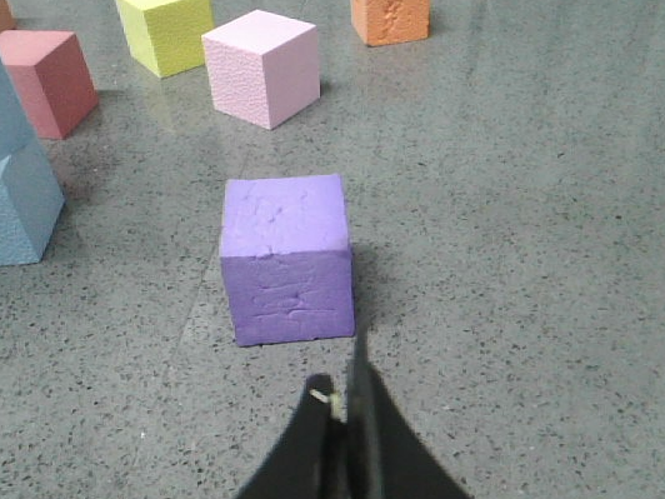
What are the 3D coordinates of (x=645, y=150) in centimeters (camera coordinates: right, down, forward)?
(21.0, -6.6, 41.7)

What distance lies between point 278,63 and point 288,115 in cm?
4.4

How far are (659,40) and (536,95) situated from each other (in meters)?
0.156

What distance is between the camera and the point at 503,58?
538 millimetres

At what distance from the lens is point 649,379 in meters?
0.278

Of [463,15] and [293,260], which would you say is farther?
[463,15]

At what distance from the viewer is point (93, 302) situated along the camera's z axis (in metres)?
0.336

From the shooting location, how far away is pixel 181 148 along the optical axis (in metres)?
0.452

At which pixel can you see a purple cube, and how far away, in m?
[285, 257], 0.270 m

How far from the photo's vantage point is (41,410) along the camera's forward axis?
283 mm

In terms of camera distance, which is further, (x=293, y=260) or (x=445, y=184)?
(x=445, y=184)

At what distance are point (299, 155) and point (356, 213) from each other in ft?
0.261

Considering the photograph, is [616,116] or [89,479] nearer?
[89,479]

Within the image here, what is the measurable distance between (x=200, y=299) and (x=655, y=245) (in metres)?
0.253

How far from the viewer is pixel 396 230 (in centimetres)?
36.8

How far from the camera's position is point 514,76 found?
1.667 feet

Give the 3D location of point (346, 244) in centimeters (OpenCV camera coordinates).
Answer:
(0.6, -0.2, 27.2)

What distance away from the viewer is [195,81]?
1.751ft
